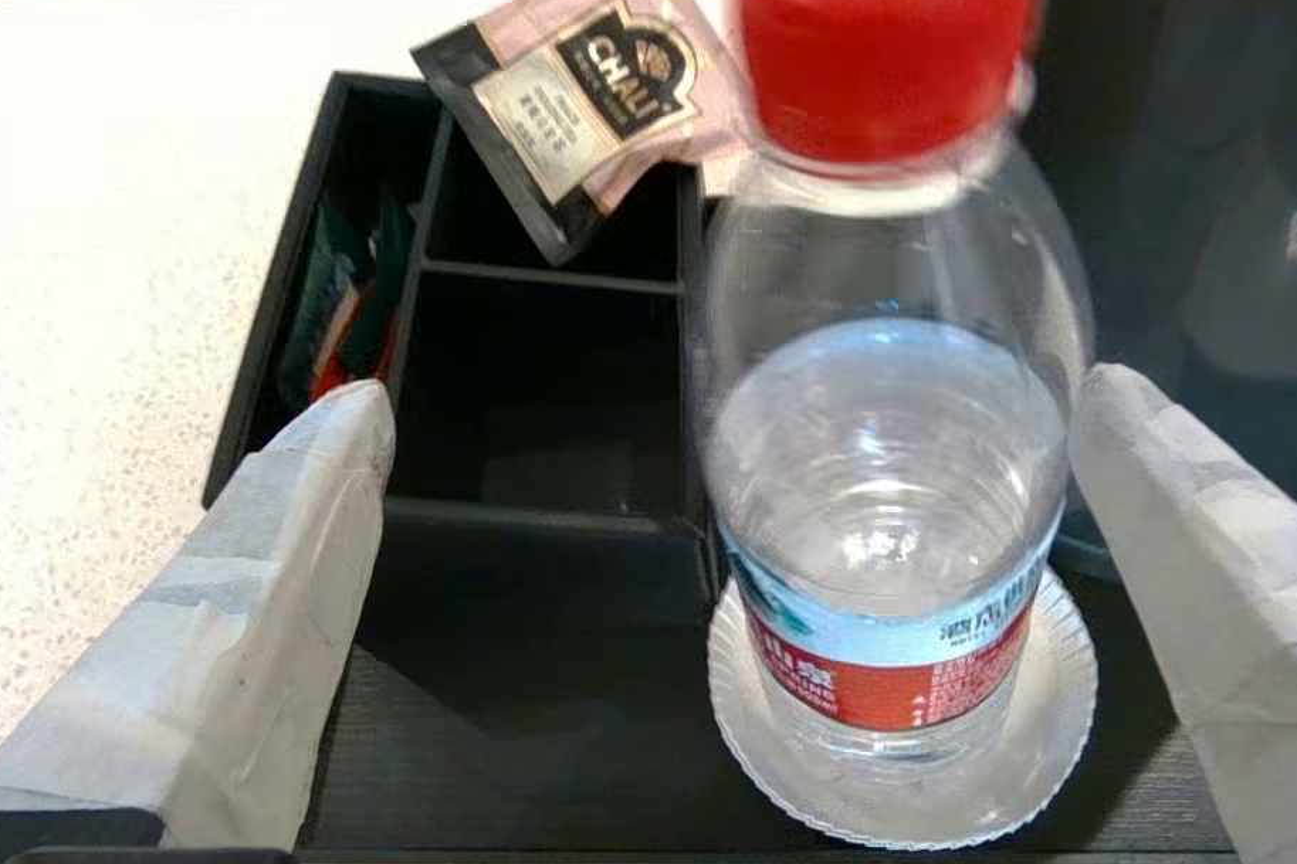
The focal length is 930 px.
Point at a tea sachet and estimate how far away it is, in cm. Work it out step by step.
Position in the image: (579, 91)
Edge pixels: (481, 159), (704, 16)
Apparent span = sqrt((704 - 481)^2 + (159 - 16)^2) = 265 px
True span: about 9.3 cm
Distance = focal length * true span / apparent span = 930 * 9.3 / 265 = 32.6 cm
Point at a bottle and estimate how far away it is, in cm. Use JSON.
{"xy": [891, 502], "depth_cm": 13.8}
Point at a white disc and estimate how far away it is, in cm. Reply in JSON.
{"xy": [1018, 772], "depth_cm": 24.6}
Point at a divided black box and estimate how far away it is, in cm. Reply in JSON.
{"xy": [537, 388], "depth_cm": 31.5}
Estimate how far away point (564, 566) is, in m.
0.247
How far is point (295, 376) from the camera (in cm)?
25.4
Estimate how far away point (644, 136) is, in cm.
31.3
